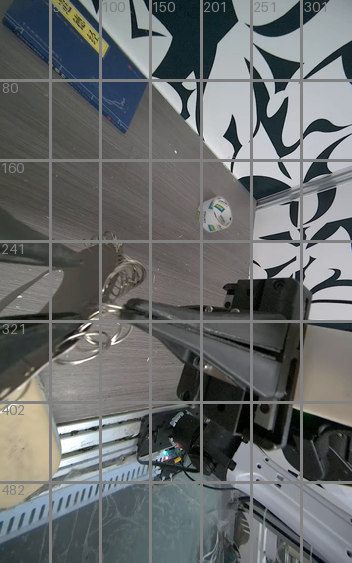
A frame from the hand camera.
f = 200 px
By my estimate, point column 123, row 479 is 363 millimeters from the camera.
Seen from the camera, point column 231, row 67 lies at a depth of 436 millimeters.
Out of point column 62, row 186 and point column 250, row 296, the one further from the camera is point column 62, row 186.
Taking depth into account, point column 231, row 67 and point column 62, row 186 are 447 millimeters apart.
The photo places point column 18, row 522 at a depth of 263 millimeters.
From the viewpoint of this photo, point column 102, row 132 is 367 millimeters away.
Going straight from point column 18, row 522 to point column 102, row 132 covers 615 millimeters.
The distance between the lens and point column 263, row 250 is 776 millimeters.
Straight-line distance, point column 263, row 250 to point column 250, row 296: 698 millimeters.
